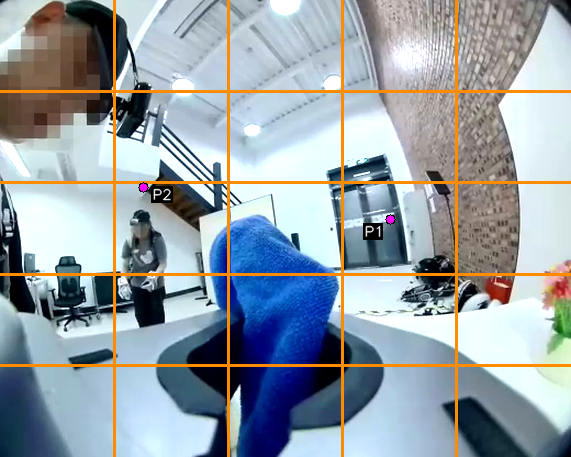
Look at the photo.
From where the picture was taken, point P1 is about 450 centimeters away.
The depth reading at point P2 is 270 centimeters.
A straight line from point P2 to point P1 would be 635 centimeters long.
